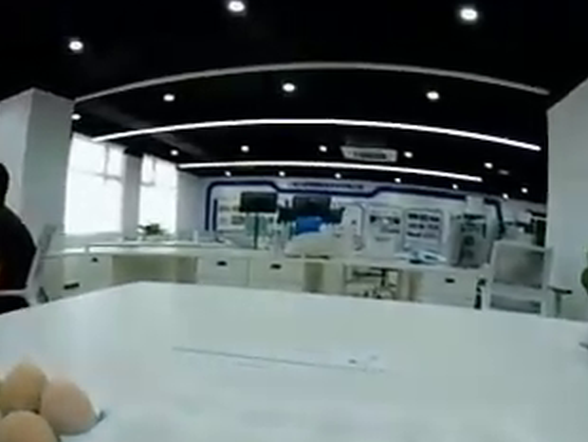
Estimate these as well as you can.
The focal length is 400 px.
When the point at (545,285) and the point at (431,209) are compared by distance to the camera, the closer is the point at (545,285).
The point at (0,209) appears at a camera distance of 5.5 feet.
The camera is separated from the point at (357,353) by 1.7 feet.
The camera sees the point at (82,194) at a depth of 16.8 feet.
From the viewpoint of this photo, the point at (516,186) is 17.5 feet away.
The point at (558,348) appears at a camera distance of 1.9 feet.
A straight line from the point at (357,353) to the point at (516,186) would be 19.2 feet long.
